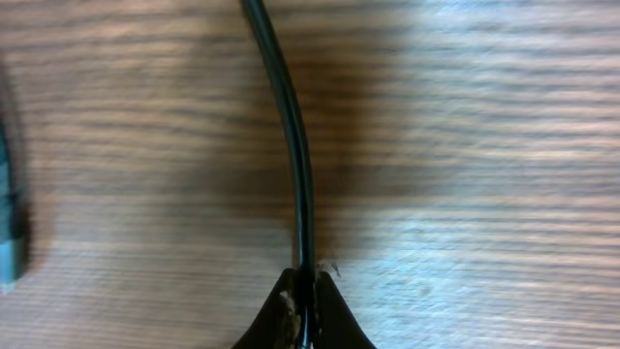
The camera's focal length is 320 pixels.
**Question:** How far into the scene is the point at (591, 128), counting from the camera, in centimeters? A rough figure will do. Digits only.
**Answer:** 8

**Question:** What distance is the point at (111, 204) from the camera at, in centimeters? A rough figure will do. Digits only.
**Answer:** 11

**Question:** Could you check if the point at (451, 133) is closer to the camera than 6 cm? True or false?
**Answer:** false

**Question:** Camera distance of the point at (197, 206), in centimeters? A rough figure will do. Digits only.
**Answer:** 10

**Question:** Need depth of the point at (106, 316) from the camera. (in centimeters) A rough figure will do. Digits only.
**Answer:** 13

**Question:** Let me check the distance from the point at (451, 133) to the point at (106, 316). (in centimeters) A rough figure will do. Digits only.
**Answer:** 15

